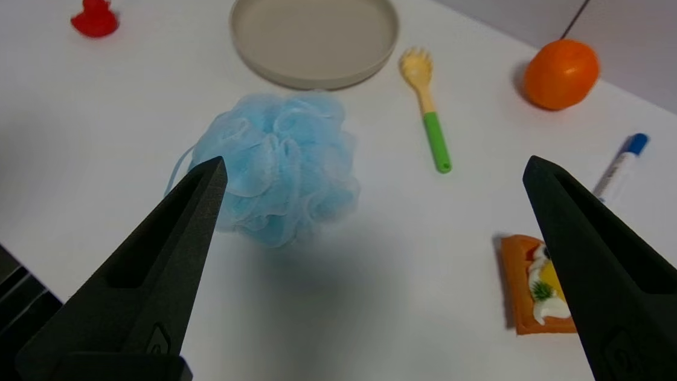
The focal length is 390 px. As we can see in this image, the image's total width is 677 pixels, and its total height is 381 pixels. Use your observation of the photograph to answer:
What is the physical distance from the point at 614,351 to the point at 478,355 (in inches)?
11.11

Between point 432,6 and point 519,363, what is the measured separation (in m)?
0.476

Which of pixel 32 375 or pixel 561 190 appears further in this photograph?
pixel 561 190

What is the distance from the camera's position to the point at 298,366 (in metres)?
0.322

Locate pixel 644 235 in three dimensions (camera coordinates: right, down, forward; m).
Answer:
(0.319, 0.047, 0.407)

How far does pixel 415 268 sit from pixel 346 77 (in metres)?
0.227

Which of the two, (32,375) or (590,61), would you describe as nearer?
(32,375)

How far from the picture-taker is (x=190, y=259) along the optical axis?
0.099 m

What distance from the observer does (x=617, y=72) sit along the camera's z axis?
501 mm

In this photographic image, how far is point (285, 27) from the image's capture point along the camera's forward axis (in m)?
0.511

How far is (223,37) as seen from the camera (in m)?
0.498

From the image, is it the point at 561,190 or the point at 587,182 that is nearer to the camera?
the point at 561,190

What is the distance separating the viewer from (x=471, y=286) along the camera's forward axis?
366 millimetres

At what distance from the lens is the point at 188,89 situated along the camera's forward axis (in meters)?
0.451

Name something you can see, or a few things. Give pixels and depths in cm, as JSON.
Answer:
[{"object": "pouf", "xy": [279, 165], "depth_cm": 29.8}, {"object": "plate", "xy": [314, 26], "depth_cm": 51.5}]

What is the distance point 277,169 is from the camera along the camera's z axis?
29.8 cm

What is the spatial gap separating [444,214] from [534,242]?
0.087 metres

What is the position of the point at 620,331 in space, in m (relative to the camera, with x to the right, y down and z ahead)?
(0.058, 0.029, 0.081)
